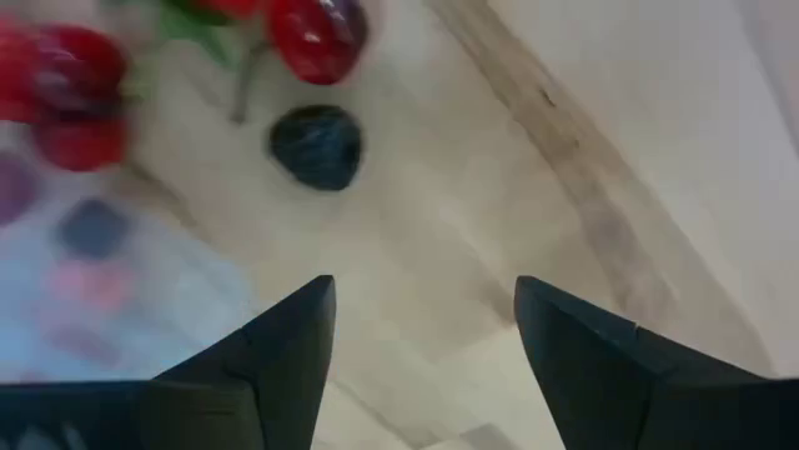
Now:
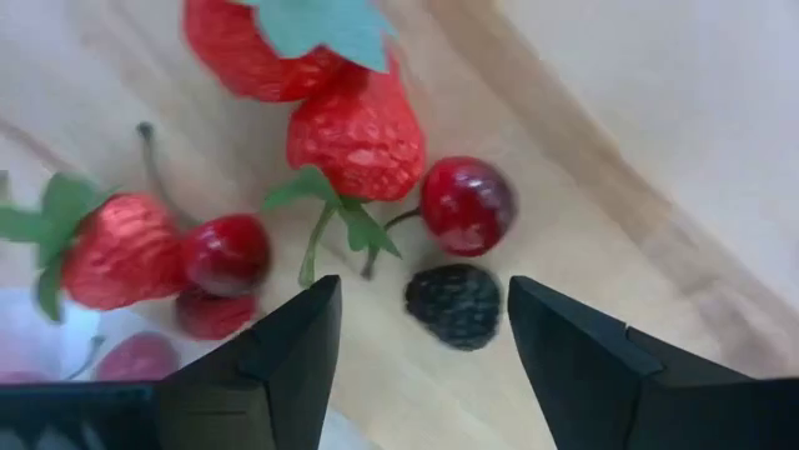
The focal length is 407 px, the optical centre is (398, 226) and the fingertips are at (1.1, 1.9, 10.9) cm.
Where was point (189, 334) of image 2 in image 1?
[50, 162]
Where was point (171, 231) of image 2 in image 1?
[14, 38]
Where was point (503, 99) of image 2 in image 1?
out of view
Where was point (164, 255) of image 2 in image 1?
[9, 66]
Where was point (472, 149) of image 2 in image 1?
out of view
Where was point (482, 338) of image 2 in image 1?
[344, 178]
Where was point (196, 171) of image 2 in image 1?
out of view
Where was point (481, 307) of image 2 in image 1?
[341, 146]
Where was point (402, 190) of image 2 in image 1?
[250, 3]
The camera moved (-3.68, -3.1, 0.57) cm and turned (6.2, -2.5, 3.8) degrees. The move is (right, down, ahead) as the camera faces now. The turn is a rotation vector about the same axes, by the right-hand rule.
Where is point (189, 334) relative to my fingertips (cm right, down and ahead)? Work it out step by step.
Match in image 1: (50, 162)
Lens distortion: small
Corrected for the turn = (50, 162) rotated by (-6.2, 2.5, -3.8) degrees = (80, 230)
Shift in x = 80 − 189 = -109 px
Pixels from centre = 80 − 398 = -318 px
Depth = (focal length × move right − pixels from centre × move ahead) / shift = (407 × (-3.68) − (-318) × 0.57) / (-109) = (-1497.76 − (-181.26)) / (-109) = -1316.5 / (-109) = 12.1 cm
Right of the camera = (x − centre x) × depth / focal length = (189 − 398) × 12.1 / 407 = -6.2 cm
Down from the camera = (y − centre y) × depth / focal length = (334 − 226) × 12.1 / 407 = 3.2 cm
From the fingertips = (right, down, depth) − fingertips = (-6.2, 3.2, 12.1) − (1.1, 1.9, 10.9) = (-7.3, 1.3, 1.2) cm
Between the fingers? no
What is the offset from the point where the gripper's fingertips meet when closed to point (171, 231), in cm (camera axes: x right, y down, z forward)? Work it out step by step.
Match in image 1: (14, 38)
Lens distortion: small
Corrected for the turn = (14, 38) rotated by (-6.2, 2.5, -3.8) degrees = (51, 118)
Shift in x = 51 − 171 = -120 px
Pixels from centre = 51 − 398 = -347 px
Depth = (focal length × move right − pixels from centre × move ahead) / shift = (407 × (-3.68) − (-347) × 0.57) / (-120) = (-1497.76 − (-197.79)) / (-120) = -1299.97 / (-120) = 10.8 cm
Right of the camera = (x − centre x) × depth / focal length = (171 − 398) × 10.8 / 407 = -6.0 cm
Down from the camera = (y − centre y) × depth / focal length = (231 − 226) × 10.8 / 407 = 0.1 cm
From the fingertips = (right, down, depth) − fingertips = (-6.0, 0.1, 10.8) − (1.1, 1.9, 10.9) = (-7.1, -1.8, -0.1) cm
Between the fingers? no
